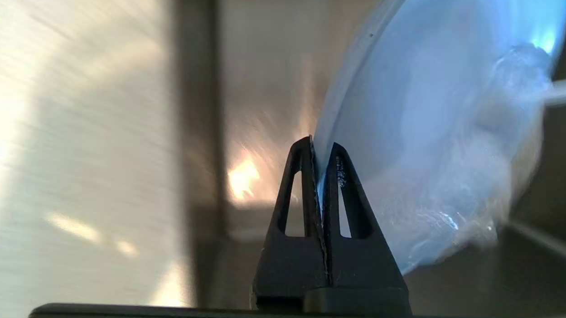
- From the camera, how far is point (399, 111)?
(A) 165 mm
(B) 300 mm
- A
- What's the distance to the grey-blue plate at (430, 130) from the camera position?
(A) 94 mm
(B) 674 mm
(C) 181 mm
(D) 350 mm
- C
- Along the viewing direction, how far away is point (28, 145)?
(A) 192 mm
(B) 46 mm
(C) 75 mm
(D) 120 mm
- A
- Compute the depth of point (373, 125) in camera coordinates.
(A) 256 mm
(B) 407 mm
(C) 101 mm
(D) 161 mm
- D
